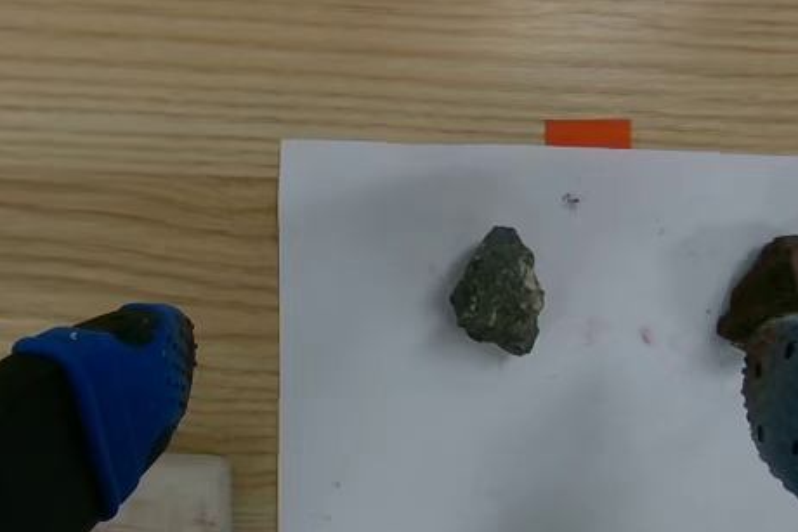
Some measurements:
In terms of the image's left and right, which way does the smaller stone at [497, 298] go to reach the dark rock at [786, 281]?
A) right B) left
A
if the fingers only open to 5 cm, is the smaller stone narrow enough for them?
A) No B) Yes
B
